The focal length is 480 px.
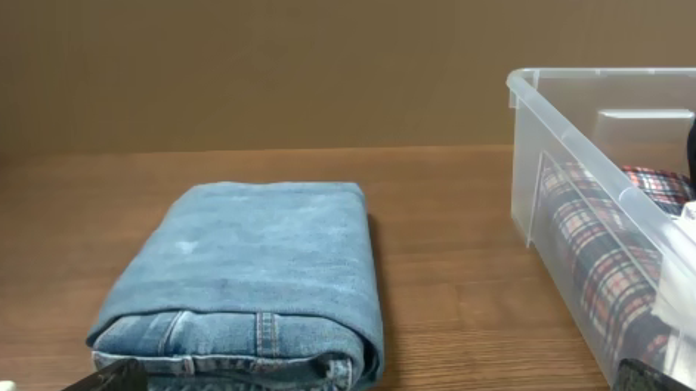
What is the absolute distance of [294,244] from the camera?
0.358 metres

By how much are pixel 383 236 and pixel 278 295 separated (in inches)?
6.40

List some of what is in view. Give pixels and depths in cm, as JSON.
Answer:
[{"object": "container wall", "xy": [577, 213], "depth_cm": 30.4}]

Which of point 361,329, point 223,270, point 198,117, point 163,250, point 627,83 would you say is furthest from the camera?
point 198,117

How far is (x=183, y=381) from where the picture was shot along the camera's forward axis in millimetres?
268

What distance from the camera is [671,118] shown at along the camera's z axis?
0.412 meters

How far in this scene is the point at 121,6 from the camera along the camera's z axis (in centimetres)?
55.3

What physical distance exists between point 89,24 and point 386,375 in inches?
20.06

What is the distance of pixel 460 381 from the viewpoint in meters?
0.292

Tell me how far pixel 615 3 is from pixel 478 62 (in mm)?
165

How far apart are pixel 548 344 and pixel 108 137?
566mm

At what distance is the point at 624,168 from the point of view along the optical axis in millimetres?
409

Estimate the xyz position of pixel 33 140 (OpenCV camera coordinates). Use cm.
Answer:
(-39.4, -6.8, 63.3)

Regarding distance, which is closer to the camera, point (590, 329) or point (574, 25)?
point (590, 329)

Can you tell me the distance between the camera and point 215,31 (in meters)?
0.562

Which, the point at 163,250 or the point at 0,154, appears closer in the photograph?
the point at 163,250

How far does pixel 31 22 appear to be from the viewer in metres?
0.564

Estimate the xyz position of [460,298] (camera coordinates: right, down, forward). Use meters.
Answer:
(0.087, 0.080, 0.361)
